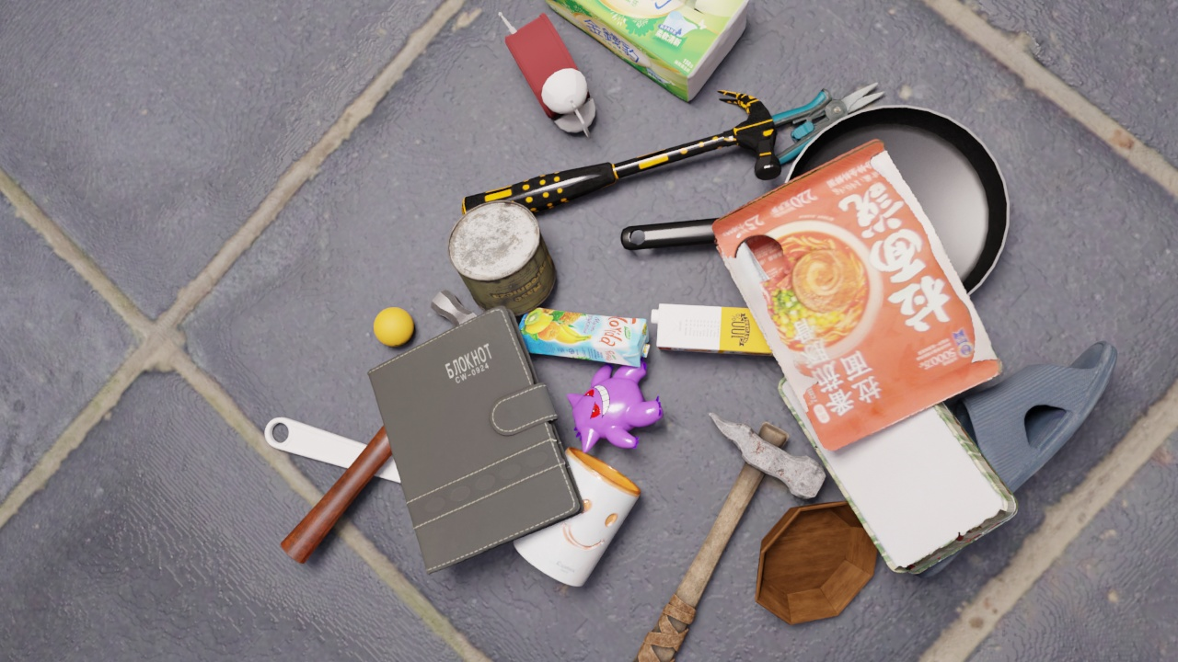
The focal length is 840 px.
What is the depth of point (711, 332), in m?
0.792
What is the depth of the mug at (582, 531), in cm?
80.5
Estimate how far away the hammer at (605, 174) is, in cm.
83.8
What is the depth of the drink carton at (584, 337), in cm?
82.3
